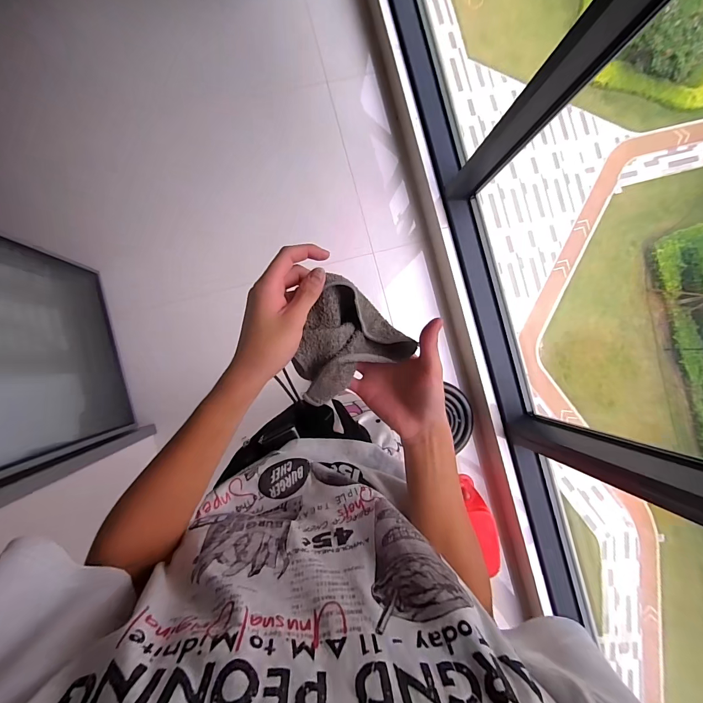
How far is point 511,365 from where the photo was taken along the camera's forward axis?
144.7 cm

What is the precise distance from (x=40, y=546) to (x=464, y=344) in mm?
1483

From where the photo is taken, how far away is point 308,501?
419mm

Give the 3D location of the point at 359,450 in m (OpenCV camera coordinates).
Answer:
(0.011, 0.142, 0.514)

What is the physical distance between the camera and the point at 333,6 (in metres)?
1.924

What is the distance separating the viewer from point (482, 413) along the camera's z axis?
61.16 inches

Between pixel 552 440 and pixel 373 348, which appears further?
pixel 552 440

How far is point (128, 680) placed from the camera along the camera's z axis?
19.2cm

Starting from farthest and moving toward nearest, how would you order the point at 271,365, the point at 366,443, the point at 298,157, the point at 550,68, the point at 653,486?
the point at 298,157
the point at 653,486
the point at 550,68
the point at 366,443
the point at 271,365

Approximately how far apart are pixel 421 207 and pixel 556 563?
1.599m

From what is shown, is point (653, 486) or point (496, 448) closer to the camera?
point (653, 486)

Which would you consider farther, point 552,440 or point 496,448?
point 496,448

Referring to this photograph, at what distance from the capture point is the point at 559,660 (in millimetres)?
313

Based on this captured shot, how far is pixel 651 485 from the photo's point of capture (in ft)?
3.024

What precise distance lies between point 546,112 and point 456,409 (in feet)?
3.422

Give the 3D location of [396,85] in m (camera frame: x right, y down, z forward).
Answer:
(0.193, -1.158, 1.509)

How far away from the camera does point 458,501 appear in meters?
0.419

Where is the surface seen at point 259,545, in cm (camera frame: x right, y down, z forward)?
(-8.9, 18.6, 34.3)

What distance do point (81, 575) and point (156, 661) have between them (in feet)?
0.466

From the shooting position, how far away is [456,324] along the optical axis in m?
1.575

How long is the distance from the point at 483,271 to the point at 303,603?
1.405 metres

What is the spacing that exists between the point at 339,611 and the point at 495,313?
53.61 inches

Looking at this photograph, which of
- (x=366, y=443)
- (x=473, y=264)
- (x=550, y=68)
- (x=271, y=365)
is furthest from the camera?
(x=473, y=264)
